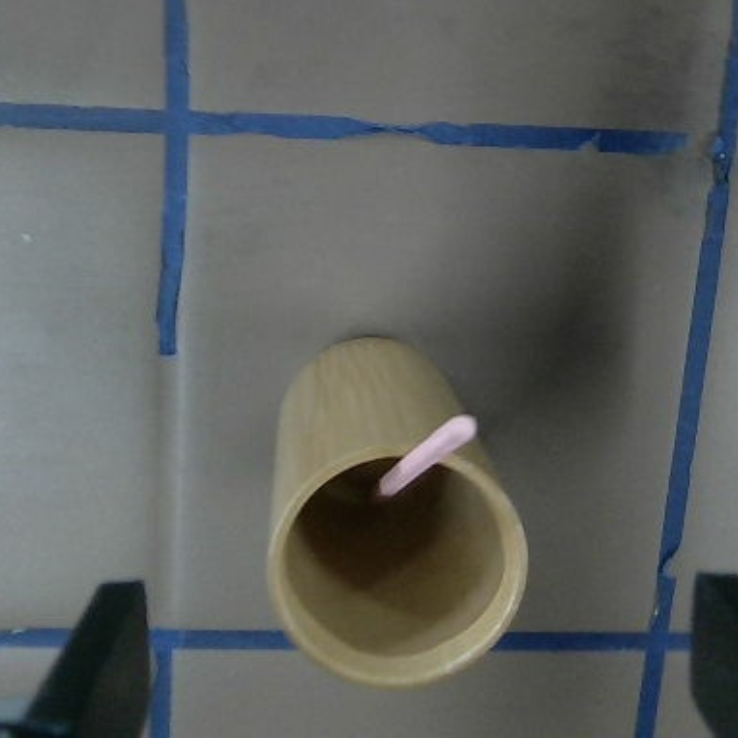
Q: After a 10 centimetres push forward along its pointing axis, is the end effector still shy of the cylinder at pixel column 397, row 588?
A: yes
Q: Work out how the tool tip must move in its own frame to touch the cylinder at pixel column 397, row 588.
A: right by 0.6 centimetres, then down by 7.5 centimetres, then forward by 16.9 centimetres
